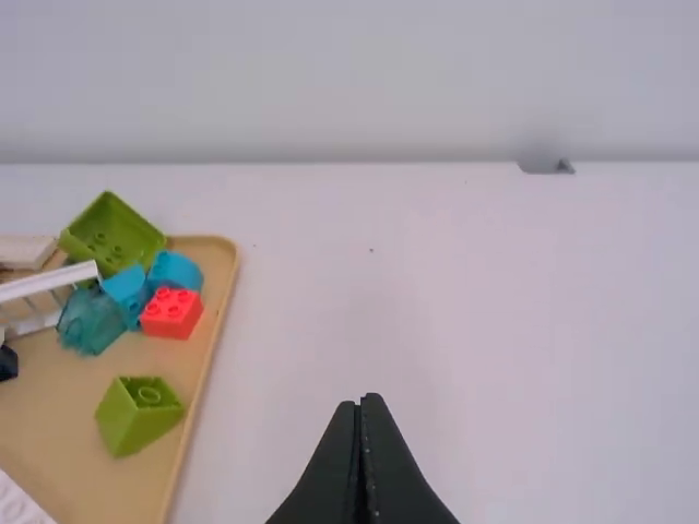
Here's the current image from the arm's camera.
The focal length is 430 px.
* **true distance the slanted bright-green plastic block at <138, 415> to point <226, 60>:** 0.401 metres
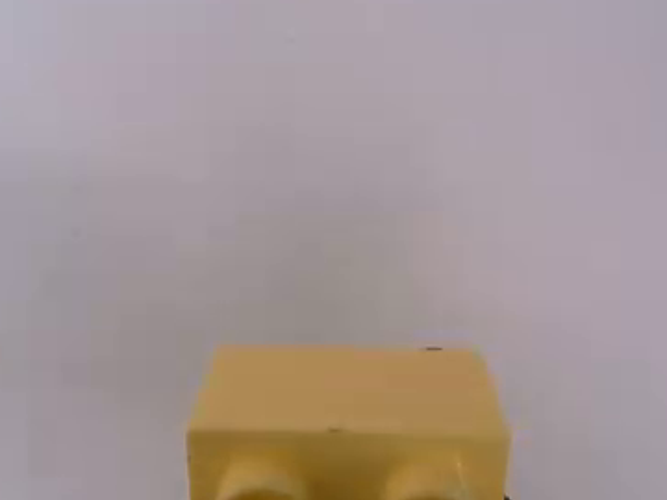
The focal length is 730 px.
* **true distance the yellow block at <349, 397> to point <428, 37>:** 0.094 metres
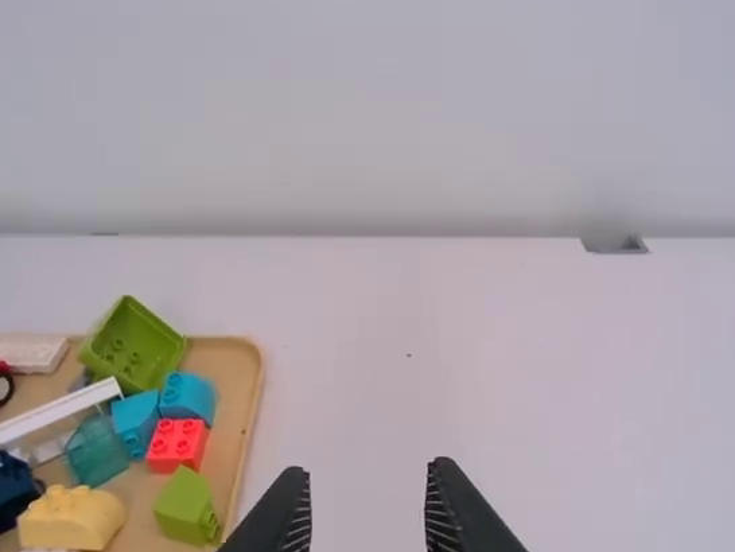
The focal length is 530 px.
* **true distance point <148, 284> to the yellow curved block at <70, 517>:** 0.258 metres
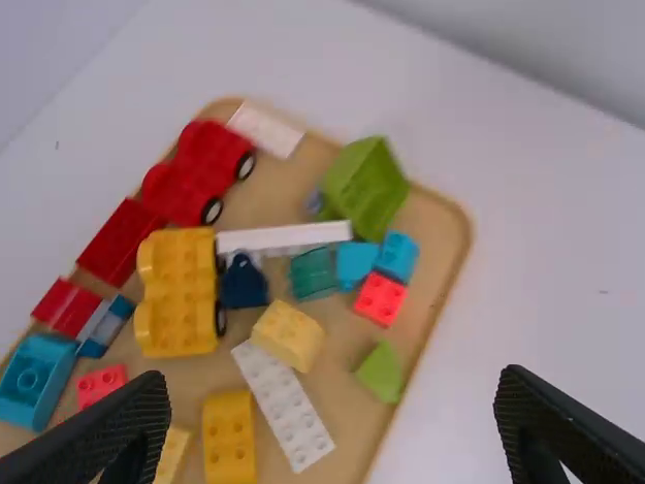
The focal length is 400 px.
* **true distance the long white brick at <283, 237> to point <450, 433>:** 0.191 metres
